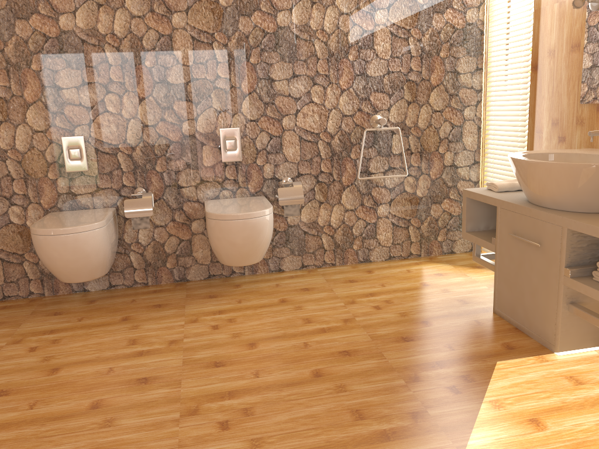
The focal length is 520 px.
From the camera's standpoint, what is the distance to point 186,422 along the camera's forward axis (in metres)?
1.77

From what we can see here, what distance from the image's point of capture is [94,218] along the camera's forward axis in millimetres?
2741

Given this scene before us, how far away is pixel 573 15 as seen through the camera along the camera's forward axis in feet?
8.33

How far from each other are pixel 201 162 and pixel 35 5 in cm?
119

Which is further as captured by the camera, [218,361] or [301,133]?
[301,133]

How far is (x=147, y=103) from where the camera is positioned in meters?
2.97

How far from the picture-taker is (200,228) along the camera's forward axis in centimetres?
317

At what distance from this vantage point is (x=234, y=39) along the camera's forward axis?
2.98 m

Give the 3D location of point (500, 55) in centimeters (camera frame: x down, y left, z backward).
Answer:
(-103, -122, -315)

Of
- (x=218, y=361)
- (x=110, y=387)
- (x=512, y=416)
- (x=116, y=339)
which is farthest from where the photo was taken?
(x=116, y=339)

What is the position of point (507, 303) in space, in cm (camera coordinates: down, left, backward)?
(37, -97, -243)

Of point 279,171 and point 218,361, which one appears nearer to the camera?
point 218,361

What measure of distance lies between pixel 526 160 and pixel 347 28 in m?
1.46

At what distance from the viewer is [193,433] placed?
1708 mm

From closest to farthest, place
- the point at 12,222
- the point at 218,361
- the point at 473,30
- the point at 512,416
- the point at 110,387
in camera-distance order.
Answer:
the point at 512,416 → the point at 110,387 → the point at 218,361 → the point at 12,222 → the point at 473,30

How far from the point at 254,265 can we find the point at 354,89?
4.14ft

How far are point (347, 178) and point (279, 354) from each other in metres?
1.41

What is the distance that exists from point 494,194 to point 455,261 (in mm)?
950

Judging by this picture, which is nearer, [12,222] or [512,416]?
[512,416]

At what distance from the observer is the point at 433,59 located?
324 cm

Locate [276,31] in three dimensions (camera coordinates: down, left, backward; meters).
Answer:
(-1.12, 0.13, -3.02)

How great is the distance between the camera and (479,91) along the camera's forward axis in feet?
11.0

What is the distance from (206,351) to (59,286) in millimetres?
1302
